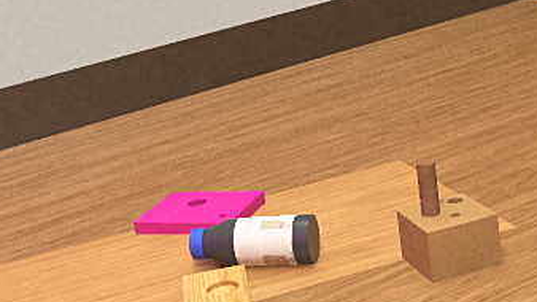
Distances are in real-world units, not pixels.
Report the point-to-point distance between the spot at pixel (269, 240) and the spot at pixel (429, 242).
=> 15 centimeters
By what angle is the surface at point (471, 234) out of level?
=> 90°
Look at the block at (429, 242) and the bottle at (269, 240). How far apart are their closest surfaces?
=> 8 centimeters
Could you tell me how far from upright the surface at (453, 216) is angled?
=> 88°
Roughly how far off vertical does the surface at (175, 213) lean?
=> 90°
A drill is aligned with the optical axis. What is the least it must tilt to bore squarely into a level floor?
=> 73°
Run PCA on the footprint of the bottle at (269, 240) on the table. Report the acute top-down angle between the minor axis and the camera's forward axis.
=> 15°
